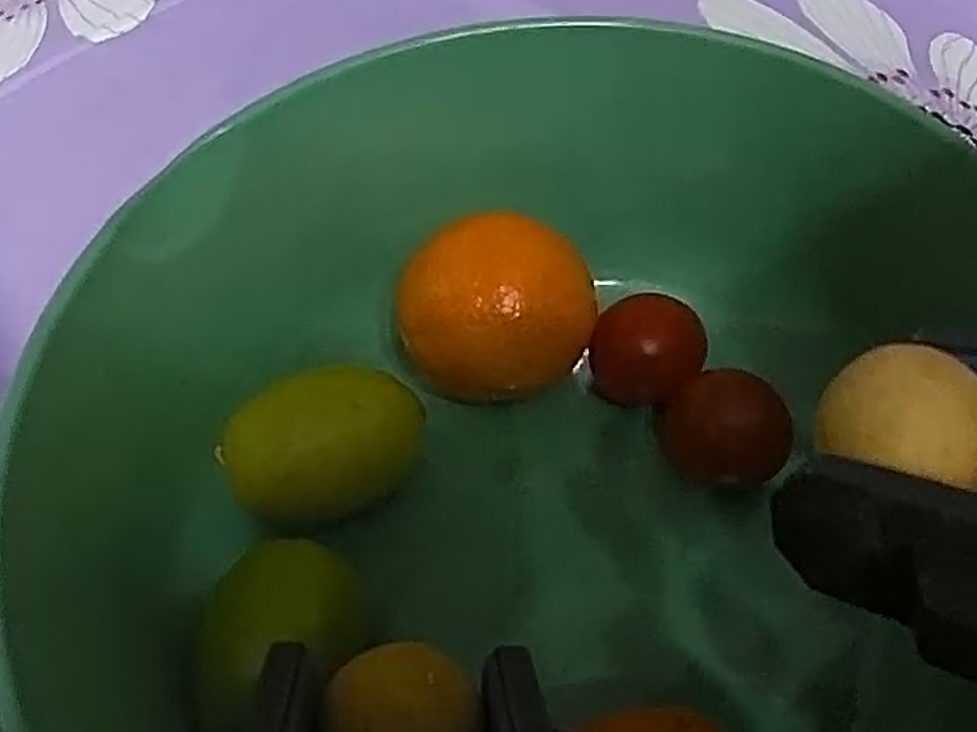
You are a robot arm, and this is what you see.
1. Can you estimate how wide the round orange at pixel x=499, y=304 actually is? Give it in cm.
4.6
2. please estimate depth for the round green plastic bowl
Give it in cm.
17.1
